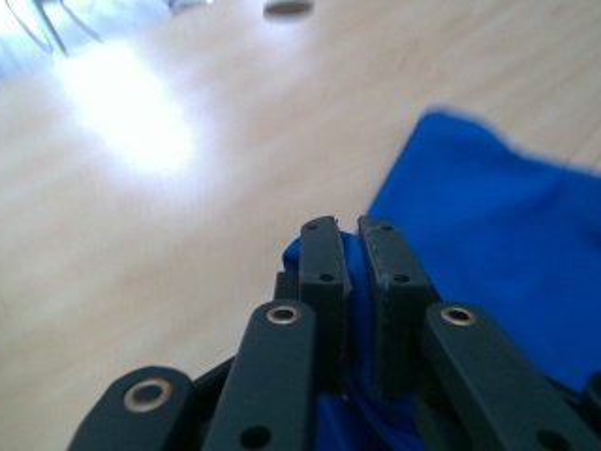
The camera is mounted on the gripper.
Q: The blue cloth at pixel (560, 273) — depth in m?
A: Approximately 0.180 m.
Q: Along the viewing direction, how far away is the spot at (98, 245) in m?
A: Approximately 0.216 m.
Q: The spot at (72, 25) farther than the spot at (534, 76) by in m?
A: Approximately 1.180 m.
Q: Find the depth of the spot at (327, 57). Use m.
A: Approximately 0.317 m.
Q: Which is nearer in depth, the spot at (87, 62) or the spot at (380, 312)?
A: The spot at (380, 312).
